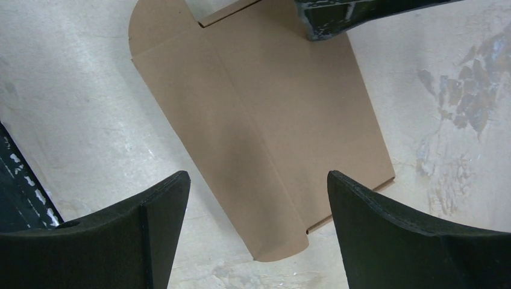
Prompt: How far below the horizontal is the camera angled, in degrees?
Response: 73 degrees.

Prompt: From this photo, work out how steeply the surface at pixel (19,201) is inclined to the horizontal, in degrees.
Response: 11 degrees.

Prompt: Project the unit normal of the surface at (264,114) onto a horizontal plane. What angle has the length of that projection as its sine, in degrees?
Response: 1 degree.

